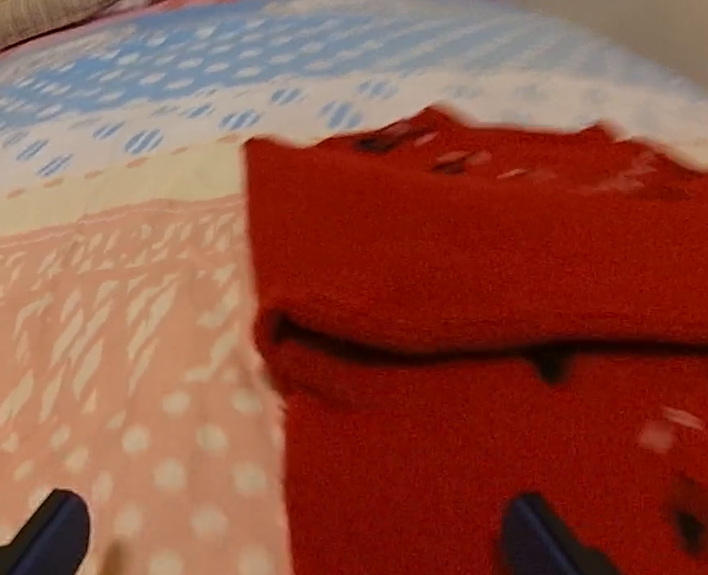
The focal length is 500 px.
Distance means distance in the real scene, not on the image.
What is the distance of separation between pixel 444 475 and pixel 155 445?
9.1 cm

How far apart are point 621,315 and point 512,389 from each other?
0.182 feet

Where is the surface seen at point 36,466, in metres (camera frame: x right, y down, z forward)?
(-0.110, 0.060, 0.140)

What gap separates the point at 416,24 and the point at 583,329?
661 mm

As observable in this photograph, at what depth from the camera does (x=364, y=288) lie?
175 millimetres

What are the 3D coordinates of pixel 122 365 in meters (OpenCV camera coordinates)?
(-0.090, 0.029, 0.177)

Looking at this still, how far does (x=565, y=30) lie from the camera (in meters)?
0.796

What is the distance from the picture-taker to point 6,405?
163mm

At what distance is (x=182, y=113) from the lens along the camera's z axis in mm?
378

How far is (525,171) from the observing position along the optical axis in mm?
299

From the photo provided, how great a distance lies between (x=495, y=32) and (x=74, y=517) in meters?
0.792

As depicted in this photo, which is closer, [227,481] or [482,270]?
[227,481]

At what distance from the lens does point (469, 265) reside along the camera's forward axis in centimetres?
19.1

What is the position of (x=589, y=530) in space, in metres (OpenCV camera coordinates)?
(0.070, 0.066, 0.119)

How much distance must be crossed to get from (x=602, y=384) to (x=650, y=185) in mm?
213

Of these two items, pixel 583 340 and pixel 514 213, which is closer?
pixel 583 340

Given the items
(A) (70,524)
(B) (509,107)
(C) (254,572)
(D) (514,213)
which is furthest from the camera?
(B) (509,107)

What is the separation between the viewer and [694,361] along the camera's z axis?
0.566ft

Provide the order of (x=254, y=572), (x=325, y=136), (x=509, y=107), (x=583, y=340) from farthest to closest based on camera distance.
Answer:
1. (x=509, y=107)
2. (x=325, y=136)
3. (x=583, y=340)
4. (x=254, y=572)

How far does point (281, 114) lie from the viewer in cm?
36.1

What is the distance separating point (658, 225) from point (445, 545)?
0.694 ft

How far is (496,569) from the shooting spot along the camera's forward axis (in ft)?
0.367

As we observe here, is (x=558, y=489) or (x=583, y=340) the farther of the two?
(x=583, y=340)
